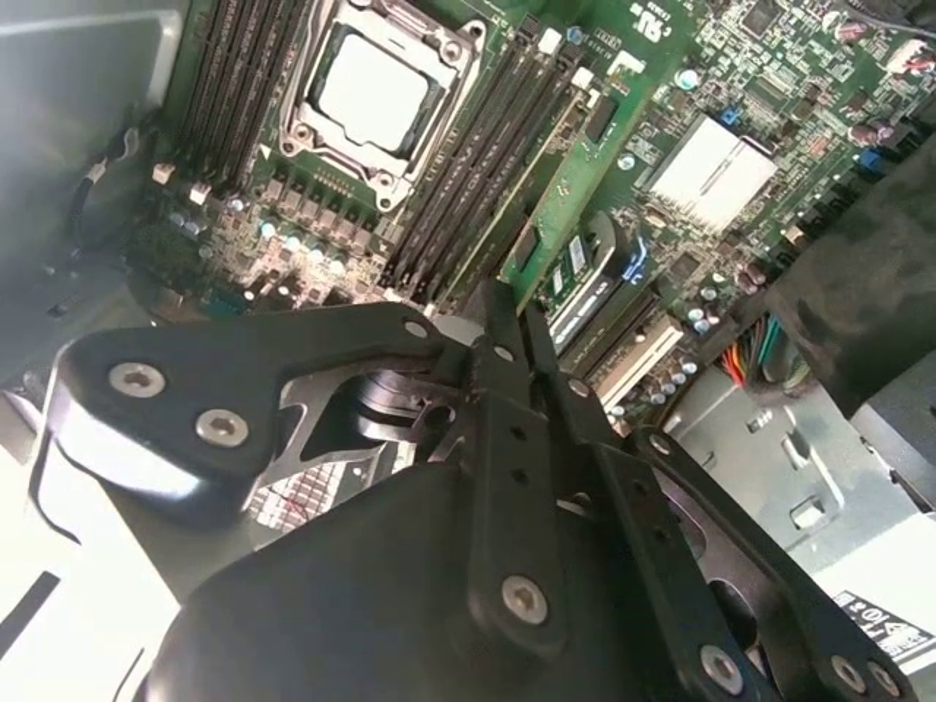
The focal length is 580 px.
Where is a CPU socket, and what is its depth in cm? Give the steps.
Position in the image: (382, 88)
Endpoints: (296, 75), (451, 122)
Span in the image = √((451 - 296)² + (122 - 75)²) = 162 px
Actual span ≈ 7.7 cm
Depth = focal length · actual span / span in the image = 580 · 7.7 / 162 = 27.6 cm
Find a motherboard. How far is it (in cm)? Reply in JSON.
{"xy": [632, 161], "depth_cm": 28.4}
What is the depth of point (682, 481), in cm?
11.4
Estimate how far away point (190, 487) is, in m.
0.069
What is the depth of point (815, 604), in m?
0.093
